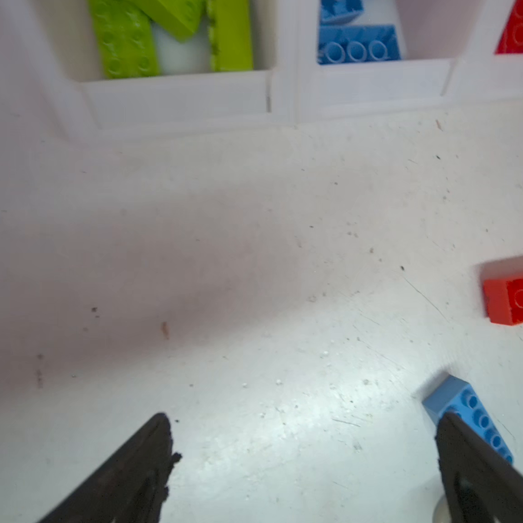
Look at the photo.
> If the hand sits mid-frame, which side of it, right or left, has less room to spare because of the lime green lego at (121,24)?
Options: right | left
left
> Suppose you stand behind the camera facing the same way. Which shoulder, right or left, is the lime green lego at (121,24) closer to?
Options: right | left
left
